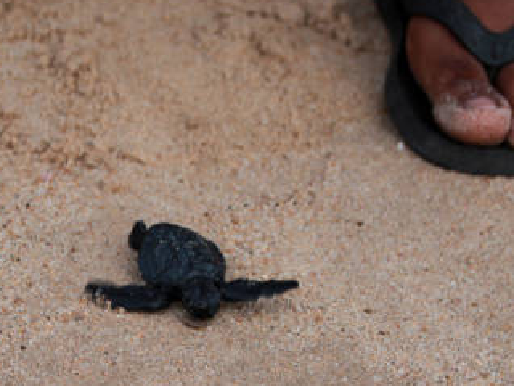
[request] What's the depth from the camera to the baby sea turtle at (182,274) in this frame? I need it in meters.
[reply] 0.438
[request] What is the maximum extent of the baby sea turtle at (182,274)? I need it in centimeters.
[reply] 8.9
